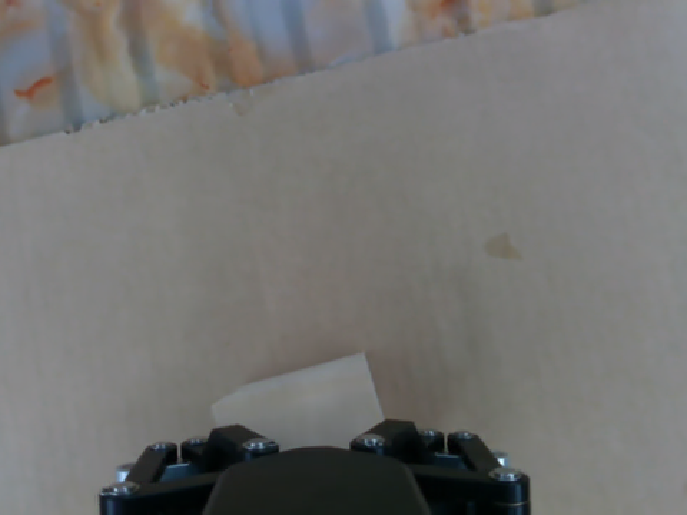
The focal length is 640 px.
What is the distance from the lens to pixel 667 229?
303mm

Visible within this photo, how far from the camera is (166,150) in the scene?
315 mm

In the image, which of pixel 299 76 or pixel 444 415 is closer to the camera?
pixel 444 415

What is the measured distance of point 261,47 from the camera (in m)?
0.33

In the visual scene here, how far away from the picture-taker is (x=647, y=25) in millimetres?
314

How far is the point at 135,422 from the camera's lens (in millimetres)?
301

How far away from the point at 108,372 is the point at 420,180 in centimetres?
17.4

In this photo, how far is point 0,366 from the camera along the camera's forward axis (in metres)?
0.31

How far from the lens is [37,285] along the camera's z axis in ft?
1.01

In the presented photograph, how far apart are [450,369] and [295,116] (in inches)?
5.57

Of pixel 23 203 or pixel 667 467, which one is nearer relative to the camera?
pixel 667 467

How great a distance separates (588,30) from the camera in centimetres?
31.5

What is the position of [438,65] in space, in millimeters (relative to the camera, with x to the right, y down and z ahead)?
(46, -93, 316)

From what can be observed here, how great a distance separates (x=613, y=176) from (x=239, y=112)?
0.18 meters

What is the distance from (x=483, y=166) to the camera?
30.9 cm

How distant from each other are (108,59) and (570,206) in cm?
23.9

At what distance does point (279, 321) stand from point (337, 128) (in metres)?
0.10

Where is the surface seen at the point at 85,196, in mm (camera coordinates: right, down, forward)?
(-127, -30, 314)

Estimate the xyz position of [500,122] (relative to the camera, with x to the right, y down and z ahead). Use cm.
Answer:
(7.4, -6.4, 31.1)

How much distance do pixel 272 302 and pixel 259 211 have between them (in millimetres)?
45
